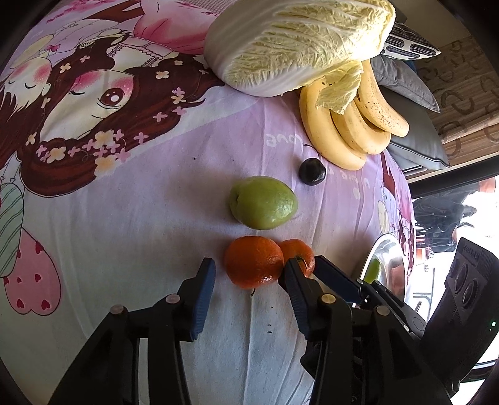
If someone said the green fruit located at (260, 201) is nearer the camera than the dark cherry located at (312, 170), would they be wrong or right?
right

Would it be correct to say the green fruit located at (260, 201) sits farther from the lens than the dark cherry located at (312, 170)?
no

